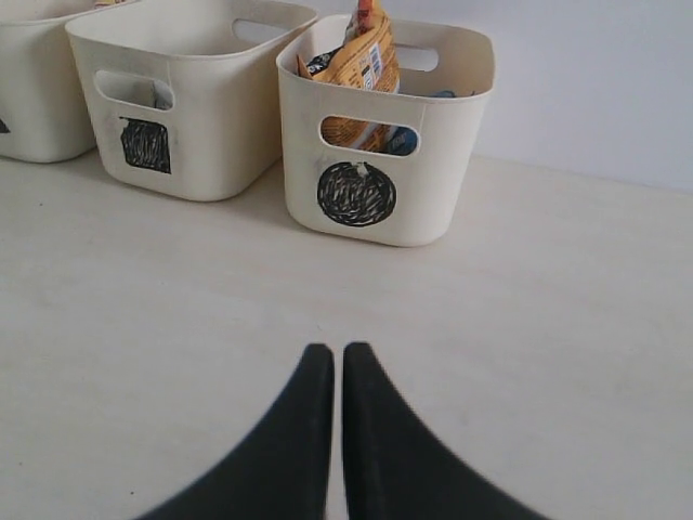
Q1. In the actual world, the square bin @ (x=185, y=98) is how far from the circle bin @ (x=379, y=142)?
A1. The segment joining the square bin @ (x=185, y=98) and the circle bin @ (x=379, y=142) has a length of 17.1 centimetres.

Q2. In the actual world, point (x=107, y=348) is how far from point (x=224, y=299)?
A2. The segment joining point (x=107, y=348) and point (x=224, y=299) has a length of 8.6 centimetres.

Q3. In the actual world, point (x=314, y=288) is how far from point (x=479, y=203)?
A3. The segment joining point (x=314, y=288) and point (x=479, y=203) has a length of 22.5 centimetres.

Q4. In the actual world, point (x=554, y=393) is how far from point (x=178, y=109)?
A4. The segment joining point (x=554, y=393) and point (x=178, y=109) has a length of 36.3 centimetres.

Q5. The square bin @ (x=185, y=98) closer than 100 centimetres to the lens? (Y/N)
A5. Y

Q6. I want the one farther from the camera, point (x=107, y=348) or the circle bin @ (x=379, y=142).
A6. Of point (x=107, y=348) and the circle bin @ (x=379, y=142), the one with the larger depth is the circle bin @ (x=379, y=142).

